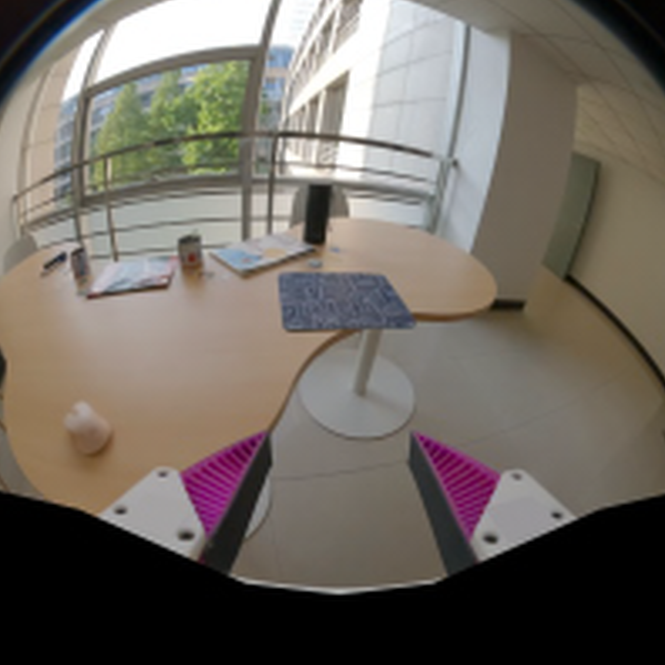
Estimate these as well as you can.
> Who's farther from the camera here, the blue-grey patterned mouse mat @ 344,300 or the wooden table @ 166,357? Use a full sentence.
Out of the blue-grey patterned mouse mat @ 344,300 and the wooden table @ 166,357, the one further from the camera is the blue-grey patterned mouse mat.
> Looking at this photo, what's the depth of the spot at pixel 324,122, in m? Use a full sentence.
The spot at pixel 324,122 lies at roughly 1.885 m from the camera.
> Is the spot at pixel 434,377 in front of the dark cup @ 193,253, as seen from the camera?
No
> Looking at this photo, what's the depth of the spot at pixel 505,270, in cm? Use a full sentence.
From the viewpoint of this photo, the spot at pixel 505,270 is 213.3 cm away.
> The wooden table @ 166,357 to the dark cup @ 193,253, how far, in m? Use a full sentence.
The segment joining the wooden table @ 166,357 and the dark cup @ 193,253 has a length of 0.362 m.
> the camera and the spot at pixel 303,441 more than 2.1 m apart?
No
